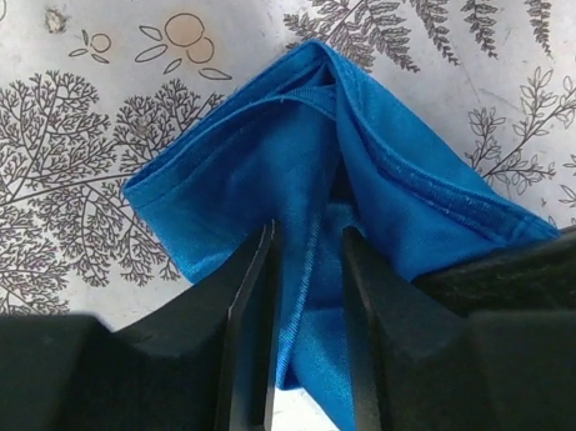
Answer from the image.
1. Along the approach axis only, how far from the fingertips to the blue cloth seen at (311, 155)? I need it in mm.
Approx. 12 mm.
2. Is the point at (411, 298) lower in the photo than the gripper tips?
Yes.
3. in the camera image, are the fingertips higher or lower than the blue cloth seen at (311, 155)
Lower.
